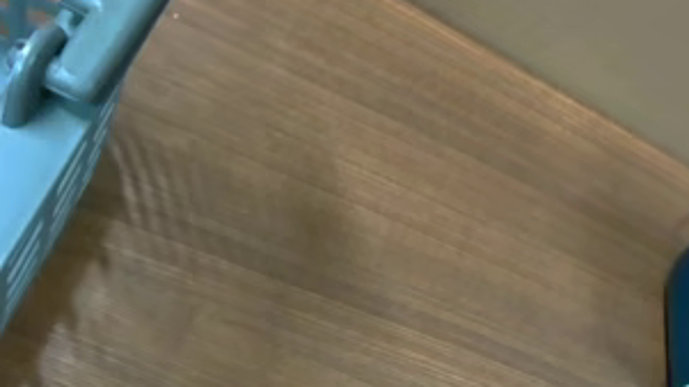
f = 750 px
Relative to the camera, the surface at (67, 92) sits at a depth of 14.6cm.
Relative to the camera, the surface at (191, 262) sits at a depth of 43.3cm.
Relative to the camera, the surface at (344, 17) sits at a depth of 54.4cm.
